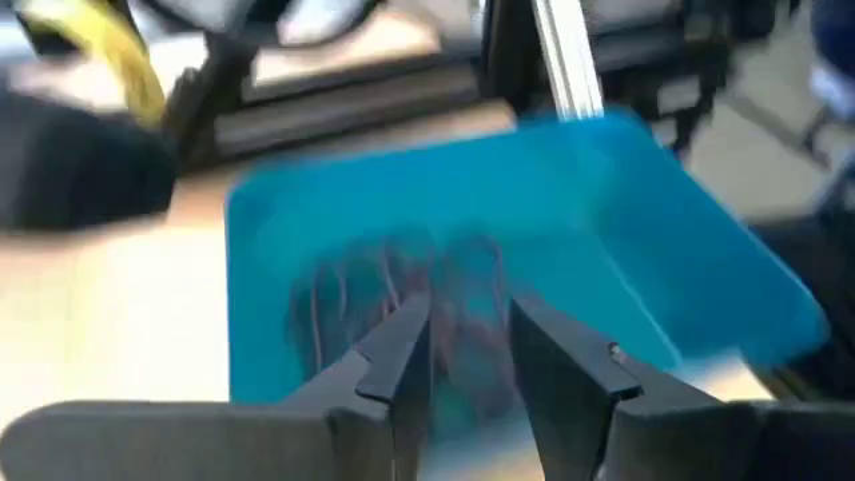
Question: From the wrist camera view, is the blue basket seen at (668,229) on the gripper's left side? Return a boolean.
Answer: False

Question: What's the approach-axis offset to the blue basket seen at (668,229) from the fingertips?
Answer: 9.0cm

